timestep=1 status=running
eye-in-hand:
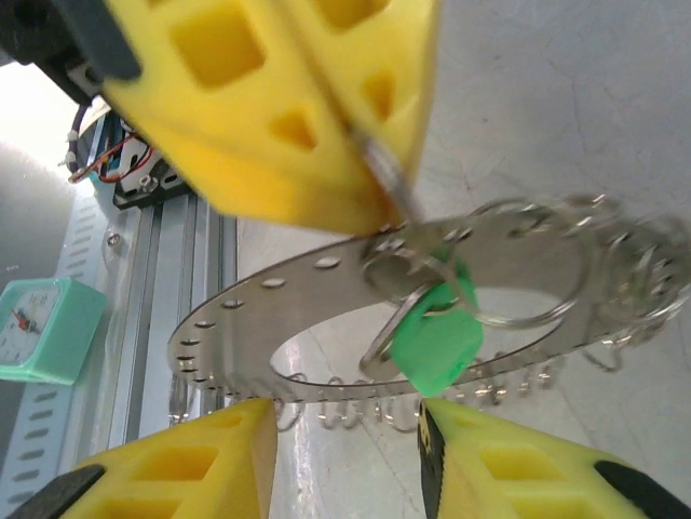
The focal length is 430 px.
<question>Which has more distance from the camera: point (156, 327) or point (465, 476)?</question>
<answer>Point (156, 327)</answer>
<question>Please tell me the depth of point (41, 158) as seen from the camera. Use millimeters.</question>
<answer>About 402 millimetres</answer>
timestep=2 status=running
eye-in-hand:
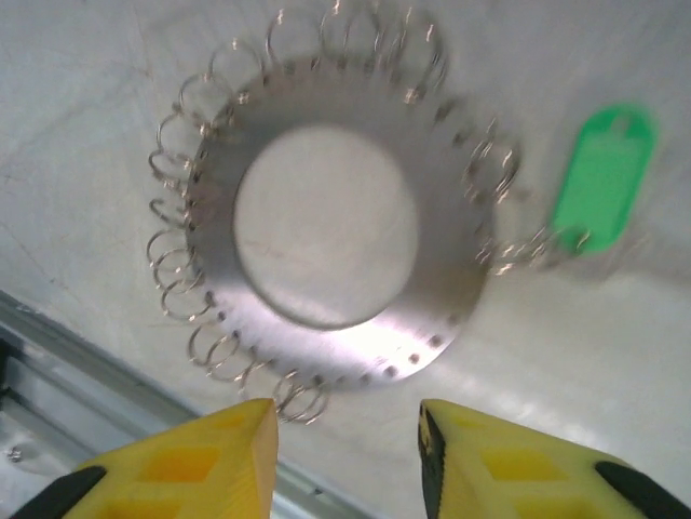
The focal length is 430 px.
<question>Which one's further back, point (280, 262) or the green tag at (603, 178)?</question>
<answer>Point (280, 262)</answer>
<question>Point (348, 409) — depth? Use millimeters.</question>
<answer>About 186 millimetres</answer>
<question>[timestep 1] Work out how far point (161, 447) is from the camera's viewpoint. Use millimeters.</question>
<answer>About 70 millimetres</answer>
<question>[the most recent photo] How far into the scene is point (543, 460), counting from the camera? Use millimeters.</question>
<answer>About 67 millimetres</answer>
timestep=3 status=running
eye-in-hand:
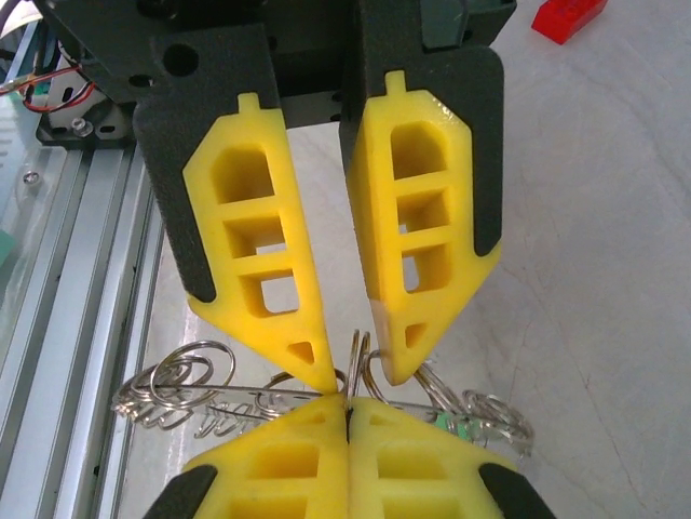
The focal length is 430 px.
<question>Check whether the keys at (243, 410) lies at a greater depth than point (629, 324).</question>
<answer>No</answer>
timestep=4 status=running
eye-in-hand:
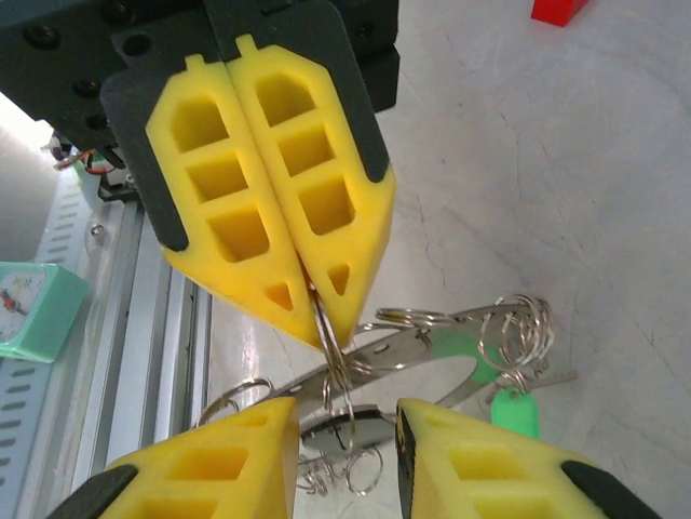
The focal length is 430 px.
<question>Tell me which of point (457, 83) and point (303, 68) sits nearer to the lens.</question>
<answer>Point (303, 68)</answer>
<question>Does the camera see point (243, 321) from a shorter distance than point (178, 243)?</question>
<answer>No</answer>
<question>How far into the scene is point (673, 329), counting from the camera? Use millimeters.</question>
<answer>About 230 millimetres</answer>
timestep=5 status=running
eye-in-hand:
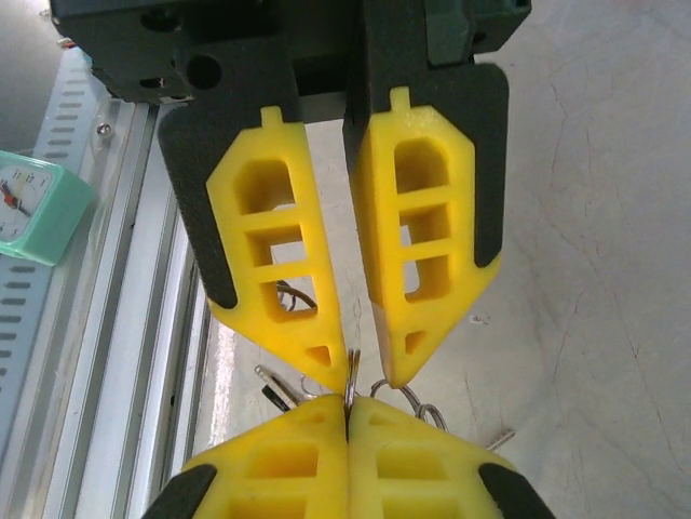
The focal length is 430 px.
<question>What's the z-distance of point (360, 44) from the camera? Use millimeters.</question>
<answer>About 81 millimetres</answer>
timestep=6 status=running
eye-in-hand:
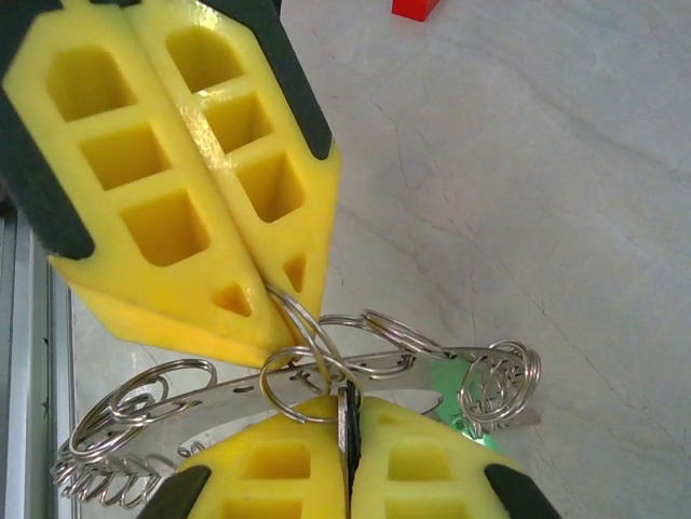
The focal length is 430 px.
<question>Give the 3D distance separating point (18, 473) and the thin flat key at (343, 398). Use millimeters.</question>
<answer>About 211 millimetres</answer>
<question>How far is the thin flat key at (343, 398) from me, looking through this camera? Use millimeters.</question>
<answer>About 78 millimetres</answer>
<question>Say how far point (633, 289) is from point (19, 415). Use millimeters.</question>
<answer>About 341 millimetres</answer>
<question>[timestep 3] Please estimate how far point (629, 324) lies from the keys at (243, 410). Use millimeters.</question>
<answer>About 239 millimetres</answer>
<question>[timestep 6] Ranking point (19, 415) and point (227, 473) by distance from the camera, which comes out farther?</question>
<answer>Point (19, 415)</answer>
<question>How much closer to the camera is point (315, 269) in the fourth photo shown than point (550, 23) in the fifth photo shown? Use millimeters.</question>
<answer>235 millimetres</answer>
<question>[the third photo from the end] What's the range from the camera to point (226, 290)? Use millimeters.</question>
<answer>About 86 millimetres</answer>
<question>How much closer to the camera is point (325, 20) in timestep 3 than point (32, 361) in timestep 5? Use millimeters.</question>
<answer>179 millimetres</answer>
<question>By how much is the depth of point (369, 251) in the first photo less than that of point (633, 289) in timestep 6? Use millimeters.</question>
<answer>171 millimetres</answer>
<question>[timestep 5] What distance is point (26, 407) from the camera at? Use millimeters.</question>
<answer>About 253 millimetres</answer>
